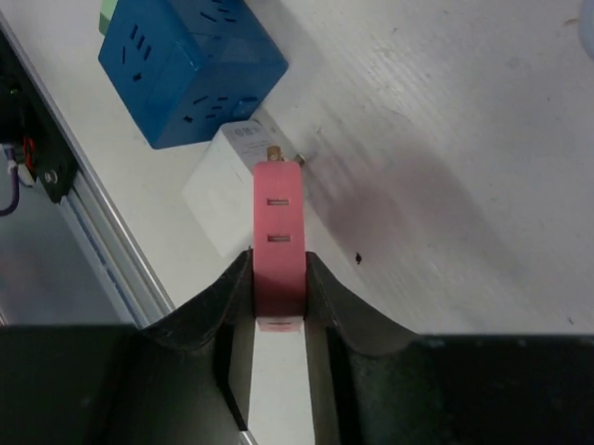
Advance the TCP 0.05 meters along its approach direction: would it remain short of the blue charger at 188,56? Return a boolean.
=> True
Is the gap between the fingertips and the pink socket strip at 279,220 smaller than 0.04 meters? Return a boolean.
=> True
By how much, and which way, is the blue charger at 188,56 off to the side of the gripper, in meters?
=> 0.037 meters left
